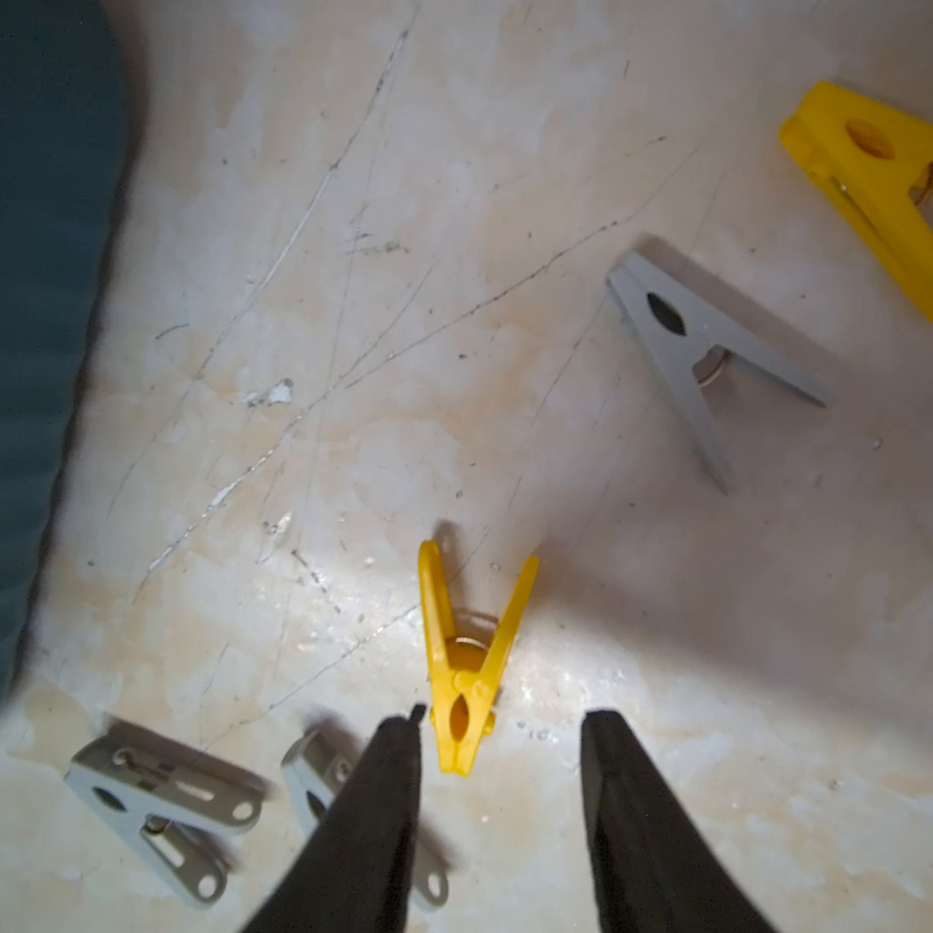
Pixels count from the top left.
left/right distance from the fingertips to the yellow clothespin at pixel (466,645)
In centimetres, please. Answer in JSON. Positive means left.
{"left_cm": 1.2}

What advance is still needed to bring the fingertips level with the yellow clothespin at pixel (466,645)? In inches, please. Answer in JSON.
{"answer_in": 1.6}

